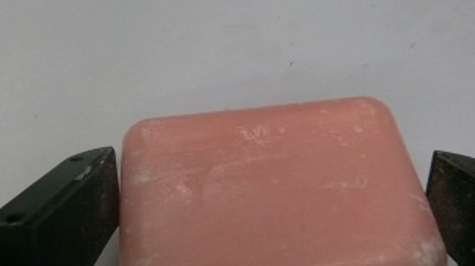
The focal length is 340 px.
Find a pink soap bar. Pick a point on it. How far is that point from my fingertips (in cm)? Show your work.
Where the fingertips would meet: at (267, 163), depth ~ 11.2 cm
Pink soap bar: at (276, 218), depth ~ 7.0 cm
Forward = object depth - fingertip depth = 7.0 - 11.2 = -4.2 cm
Right of the fingertips ~ -0.2 cm
Down from the fingertips ~ 0.9 cm
Straight-line distance = sqrt(forward**2 + right**2 + down**2) = sqrt((-4.2)**2 + (-0.2)**2 + 0.9**2) = 4.3 cm
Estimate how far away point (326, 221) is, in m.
0.070
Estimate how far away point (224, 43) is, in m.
0.141
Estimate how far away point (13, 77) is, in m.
0.131
